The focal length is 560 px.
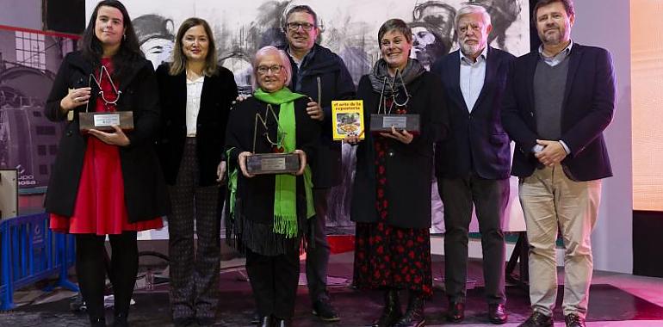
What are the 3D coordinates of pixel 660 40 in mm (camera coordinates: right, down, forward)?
(2678, -1005, 4578)

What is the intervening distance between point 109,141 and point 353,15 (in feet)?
6.82

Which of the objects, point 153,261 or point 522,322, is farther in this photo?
point 153,261

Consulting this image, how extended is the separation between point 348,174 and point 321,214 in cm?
90

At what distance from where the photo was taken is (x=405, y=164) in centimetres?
288

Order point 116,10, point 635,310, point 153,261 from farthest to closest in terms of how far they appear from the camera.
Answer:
point 153,261 → point 635,310 → point 116,10

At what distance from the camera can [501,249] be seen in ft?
10.6

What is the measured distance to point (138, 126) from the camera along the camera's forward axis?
9.08ft

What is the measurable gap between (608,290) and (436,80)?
225cm

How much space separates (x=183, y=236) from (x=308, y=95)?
1054 mm

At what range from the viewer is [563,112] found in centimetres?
282

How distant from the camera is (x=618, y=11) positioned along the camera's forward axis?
475 cm

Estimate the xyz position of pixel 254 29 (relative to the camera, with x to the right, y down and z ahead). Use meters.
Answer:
(-0.55, -0.95, 4.00)

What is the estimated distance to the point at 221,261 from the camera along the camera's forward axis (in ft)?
16.8

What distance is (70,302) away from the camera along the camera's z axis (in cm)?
378

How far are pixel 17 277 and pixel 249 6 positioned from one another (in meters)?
2.40

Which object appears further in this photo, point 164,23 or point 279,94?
point 164,23

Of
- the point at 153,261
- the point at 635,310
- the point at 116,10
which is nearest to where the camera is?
the point at 116,10

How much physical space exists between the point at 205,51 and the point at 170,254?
1146mm

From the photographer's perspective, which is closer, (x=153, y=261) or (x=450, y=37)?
(x=450, y=37)

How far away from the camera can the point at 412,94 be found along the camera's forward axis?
2.93 m

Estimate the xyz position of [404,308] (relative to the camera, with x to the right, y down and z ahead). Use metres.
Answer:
(0.44, 0.88, 3.41)

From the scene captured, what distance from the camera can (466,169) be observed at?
3146mm
